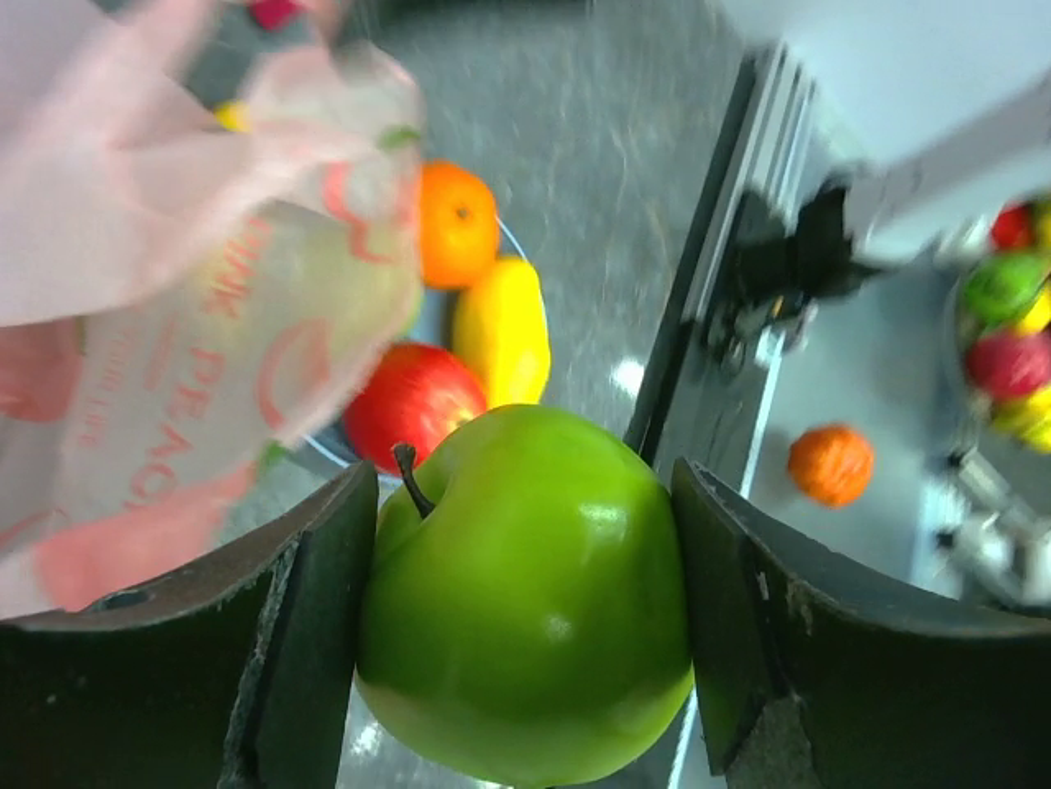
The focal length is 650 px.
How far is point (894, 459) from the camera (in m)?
0.79
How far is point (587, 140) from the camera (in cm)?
54.4
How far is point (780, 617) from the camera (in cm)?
8.4
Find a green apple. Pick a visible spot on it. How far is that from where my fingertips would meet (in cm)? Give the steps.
Where the fingertips would meet: at (527, 477), depth ≈ 14.9 cm
Green apple: at (526, 609), depth ≈ 11.0 cm
Ahead = object depth - fingertip depth = 11.0 - 14.9 = -3.9 cm
Right of the fingertips ≈ 0.0 cm
Down from the fingertips ≈ 1.8 cm
Total distance = √(ahead² + right² + down²) = √((-3.9)² + 0.0² + 1.8²) = 4.3 cm
